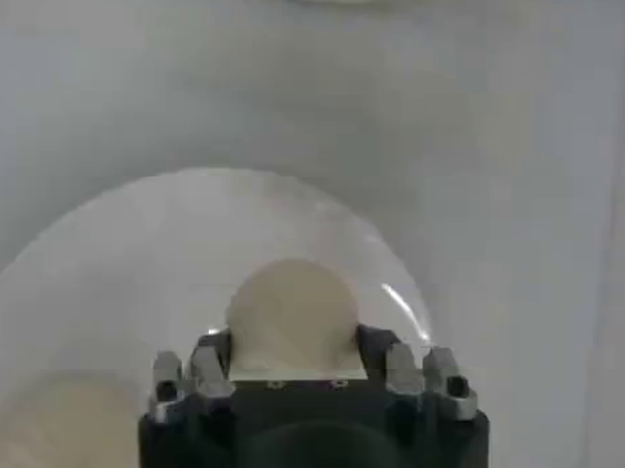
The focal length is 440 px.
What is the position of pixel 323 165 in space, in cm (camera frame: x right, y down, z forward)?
(0.7, -4.8, 31.2)

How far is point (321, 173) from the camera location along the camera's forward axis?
1.023 feet

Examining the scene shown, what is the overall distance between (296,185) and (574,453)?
36.4 centimetres

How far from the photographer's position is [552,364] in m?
0.40

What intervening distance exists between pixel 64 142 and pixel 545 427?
44.1 centimetres

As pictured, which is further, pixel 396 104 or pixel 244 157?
pixel 396 104

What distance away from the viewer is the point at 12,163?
24.3 centimetres

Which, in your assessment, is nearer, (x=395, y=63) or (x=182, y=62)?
(x=182, y=62)

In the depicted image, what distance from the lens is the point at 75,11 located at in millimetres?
253

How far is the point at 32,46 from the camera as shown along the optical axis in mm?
246

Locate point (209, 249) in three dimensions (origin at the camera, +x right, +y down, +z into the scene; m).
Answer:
(-0.065, 0.010, 0.273)

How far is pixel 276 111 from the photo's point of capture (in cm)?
29.9

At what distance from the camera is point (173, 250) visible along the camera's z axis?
0.27 metres

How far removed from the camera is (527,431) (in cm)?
39.3

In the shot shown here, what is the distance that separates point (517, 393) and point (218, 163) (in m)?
0.31

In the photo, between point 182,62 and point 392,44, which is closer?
point 182,62

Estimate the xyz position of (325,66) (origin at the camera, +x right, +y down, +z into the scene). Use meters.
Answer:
(0.009, -0.117, 0.311)

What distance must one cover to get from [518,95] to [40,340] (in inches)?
15.31

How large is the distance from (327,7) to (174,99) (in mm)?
126

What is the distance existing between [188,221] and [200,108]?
74 millimetres

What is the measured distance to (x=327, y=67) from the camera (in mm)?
311
